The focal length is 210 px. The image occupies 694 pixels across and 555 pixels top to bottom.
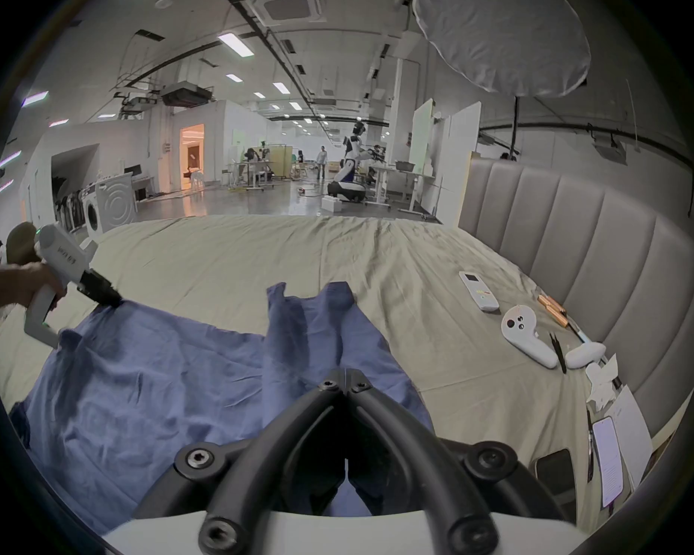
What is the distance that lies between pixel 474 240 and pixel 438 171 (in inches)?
115.09

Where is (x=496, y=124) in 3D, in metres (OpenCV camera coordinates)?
(5.881, -6.068, 5.507)

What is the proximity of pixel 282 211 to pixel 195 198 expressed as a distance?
3.107 metres

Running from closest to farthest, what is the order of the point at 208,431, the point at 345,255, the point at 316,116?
the point at 208,431 < the point at 345,255 < the point at 316,116

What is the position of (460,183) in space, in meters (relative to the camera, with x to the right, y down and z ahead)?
(1.393, -1.155, 2.206)

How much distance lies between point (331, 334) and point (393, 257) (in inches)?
12.25

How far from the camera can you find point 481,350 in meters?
0.268

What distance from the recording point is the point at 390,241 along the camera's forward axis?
0.628 m

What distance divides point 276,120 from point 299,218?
725.4 cm

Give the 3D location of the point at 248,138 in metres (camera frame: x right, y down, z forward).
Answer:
(-3.261, -4.643, 5.614)

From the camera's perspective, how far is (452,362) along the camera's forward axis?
251 mm

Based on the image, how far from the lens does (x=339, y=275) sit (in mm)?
428

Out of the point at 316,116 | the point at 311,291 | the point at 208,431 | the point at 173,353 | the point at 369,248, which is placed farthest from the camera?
the point at 316,116

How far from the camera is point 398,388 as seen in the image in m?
0.206

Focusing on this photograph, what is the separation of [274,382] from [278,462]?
170mm

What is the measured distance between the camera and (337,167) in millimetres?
5971

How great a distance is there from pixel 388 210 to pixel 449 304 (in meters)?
3.364

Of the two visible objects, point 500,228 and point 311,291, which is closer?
point 311,291

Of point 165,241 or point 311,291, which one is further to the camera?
point 165,241

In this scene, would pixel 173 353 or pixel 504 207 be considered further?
pixel 504 207

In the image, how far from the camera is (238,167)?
5.334m

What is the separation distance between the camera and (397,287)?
0.403 metres

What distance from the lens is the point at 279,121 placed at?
5583 mm
